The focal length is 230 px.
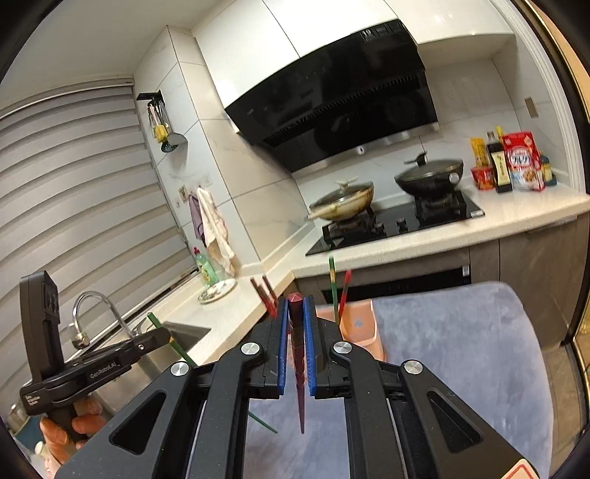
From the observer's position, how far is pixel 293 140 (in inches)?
43.35

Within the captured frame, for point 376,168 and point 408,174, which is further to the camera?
point 376,168

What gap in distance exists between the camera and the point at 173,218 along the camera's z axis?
3.757 ft

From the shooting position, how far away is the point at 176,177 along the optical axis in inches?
40.32

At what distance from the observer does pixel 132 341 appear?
0.496 ft

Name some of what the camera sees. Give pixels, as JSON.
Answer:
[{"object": "red chopstick", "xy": [297, 354]}]

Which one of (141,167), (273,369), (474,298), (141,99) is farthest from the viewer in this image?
(141,167)

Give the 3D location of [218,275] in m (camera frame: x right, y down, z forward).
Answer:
(-0.410, 0.148, 1.157)

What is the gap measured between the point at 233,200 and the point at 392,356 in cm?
81.7

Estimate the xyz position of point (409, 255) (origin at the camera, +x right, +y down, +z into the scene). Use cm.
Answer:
(36.5, 2.5, 67.6)

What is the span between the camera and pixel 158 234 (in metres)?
1.051

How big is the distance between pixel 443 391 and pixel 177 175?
1.238m

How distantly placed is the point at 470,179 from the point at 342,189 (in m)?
0.720

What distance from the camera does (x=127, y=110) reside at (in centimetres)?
90.6

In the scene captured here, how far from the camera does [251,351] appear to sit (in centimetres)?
7.4

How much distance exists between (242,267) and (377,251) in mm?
616

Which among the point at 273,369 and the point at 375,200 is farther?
the point at 375,200

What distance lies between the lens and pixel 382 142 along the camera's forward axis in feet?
3.332
